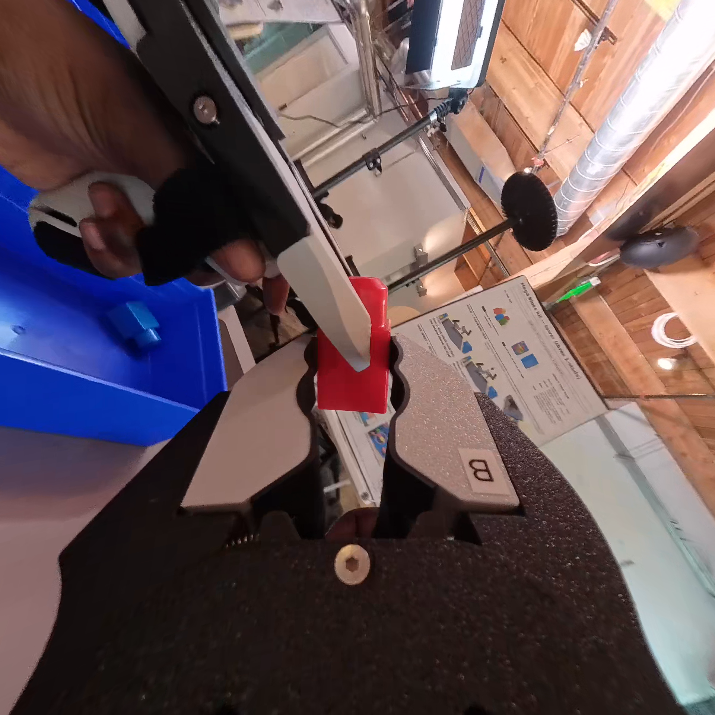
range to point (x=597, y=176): 198 cm
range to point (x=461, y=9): 50 cm
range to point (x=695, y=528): 356 cm
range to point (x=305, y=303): 10 cm
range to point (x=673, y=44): 129 cm
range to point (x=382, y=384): 13 cm
